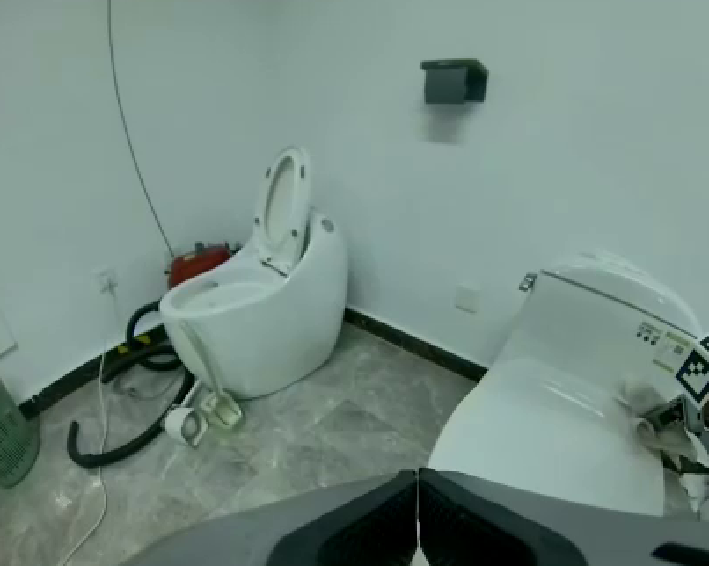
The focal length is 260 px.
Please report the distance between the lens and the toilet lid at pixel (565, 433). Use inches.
Roughly 11.0 in from the viewpoint.
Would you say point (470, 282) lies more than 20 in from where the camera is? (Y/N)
Y.
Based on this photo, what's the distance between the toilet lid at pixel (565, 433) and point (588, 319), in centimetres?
It comes to 25.3 cm.
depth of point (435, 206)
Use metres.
That's 0.916 m.
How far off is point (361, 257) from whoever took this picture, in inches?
About 48.3 in.
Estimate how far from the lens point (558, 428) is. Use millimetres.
That's 290 mm.
